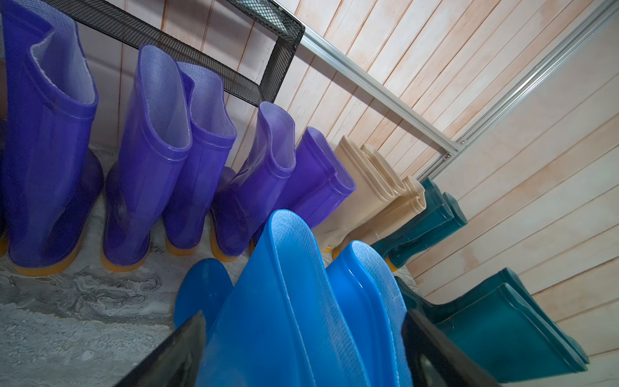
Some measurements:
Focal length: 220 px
depth excess of the spot at x=368, y=195 over the spot at x=415, y=368 (cm) = 32
the spot at x=478, y=49 depth estimate (cm) = 57
viewer distance to the spot at x=196, y=252 (cm) = 41
the spot at x=393, y=73 z-depth (cm) = 56
the spot at x=221, y=32 minus the spot at x=127, y=290 depth (cm) = 9
